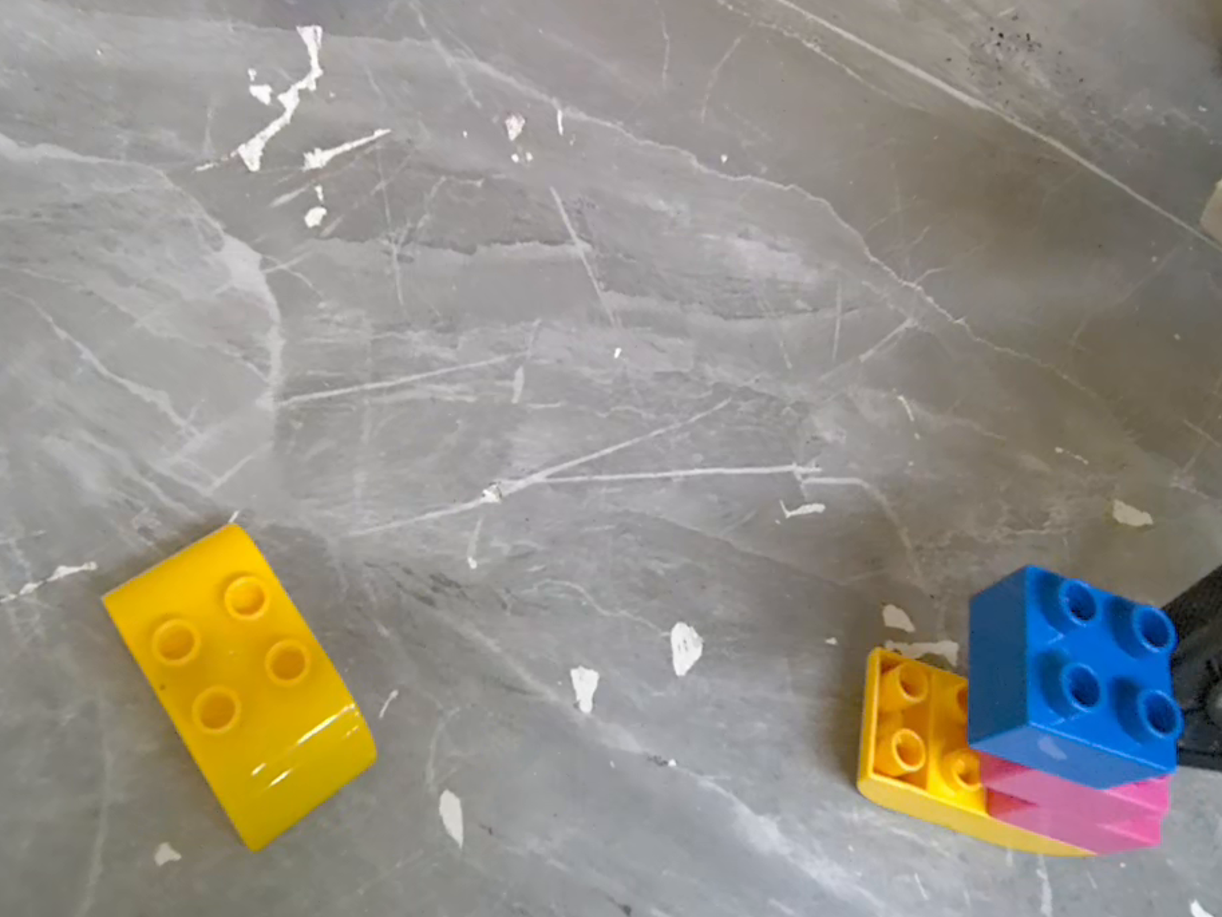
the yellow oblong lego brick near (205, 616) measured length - 5.9 cm
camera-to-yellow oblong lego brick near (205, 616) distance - 19.2 cm
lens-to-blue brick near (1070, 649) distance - 18.9 cm
